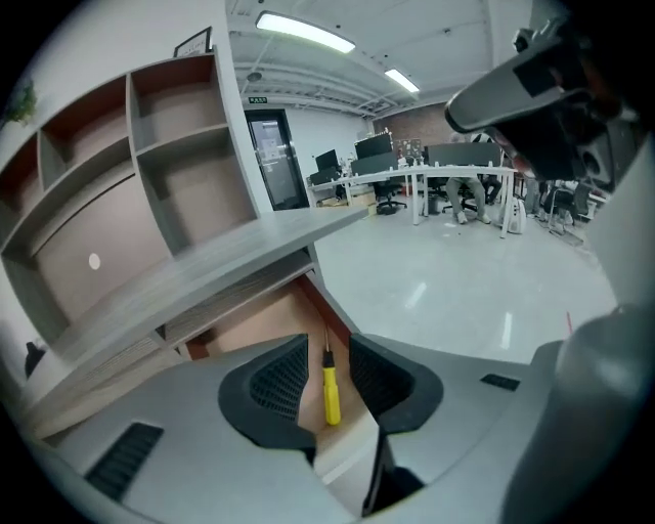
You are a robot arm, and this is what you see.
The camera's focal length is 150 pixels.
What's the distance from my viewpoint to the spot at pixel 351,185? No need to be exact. 324 centimetres.
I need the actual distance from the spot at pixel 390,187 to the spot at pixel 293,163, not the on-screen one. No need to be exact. My estimate is 267 centimetres.
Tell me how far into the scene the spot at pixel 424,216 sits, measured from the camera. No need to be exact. It's roughly 270 centimetres from the lens.
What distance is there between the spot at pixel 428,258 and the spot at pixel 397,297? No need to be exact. I get 70 centimetres.
